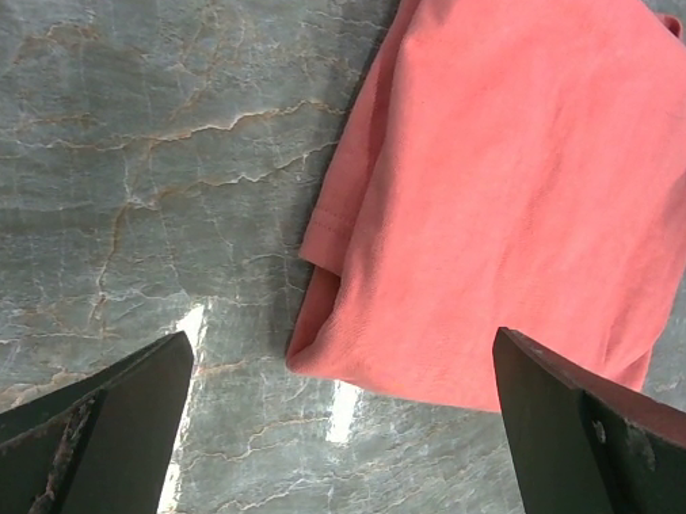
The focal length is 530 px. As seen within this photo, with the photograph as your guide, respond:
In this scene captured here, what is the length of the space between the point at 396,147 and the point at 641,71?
15.0 centimetres

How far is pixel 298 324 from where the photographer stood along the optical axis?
0.23 metres

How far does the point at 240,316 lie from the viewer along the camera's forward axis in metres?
0.22

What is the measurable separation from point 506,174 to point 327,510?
179mm

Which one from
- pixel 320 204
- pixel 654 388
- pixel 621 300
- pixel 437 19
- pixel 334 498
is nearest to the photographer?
pixel 437 19

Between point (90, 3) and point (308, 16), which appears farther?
point (308, 16)

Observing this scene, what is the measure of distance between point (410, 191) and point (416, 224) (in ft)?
0.04

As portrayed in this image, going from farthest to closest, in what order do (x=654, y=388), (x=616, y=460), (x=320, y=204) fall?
(x=654, y=388), (x=320, y=204), (x=616, y=460)

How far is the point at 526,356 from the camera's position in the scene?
12.1cm

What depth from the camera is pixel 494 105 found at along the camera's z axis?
22.0cm

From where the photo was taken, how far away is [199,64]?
19.4 cm

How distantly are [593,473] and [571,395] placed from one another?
0.047ft

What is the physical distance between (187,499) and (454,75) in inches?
7.94

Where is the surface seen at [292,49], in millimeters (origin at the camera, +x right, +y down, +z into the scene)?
(-20, -81, 212)

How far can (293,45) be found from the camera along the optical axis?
0.694ft

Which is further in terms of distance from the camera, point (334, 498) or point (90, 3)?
point (334, 498)

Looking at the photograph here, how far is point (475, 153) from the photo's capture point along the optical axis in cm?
22.0

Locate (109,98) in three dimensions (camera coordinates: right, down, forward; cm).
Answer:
(-7.8, -5.3, 18.0)

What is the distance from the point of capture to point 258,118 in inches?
8.20

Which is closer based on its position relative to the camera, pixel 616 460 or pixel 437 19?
pixel 616 460

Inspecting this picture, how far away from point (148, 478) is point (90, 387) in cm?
2.9

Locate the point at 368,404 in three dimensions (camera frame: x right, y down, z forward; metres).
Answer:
(0.012, 0.073, 0.258)

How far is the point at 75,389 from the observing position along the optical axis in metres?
0.10
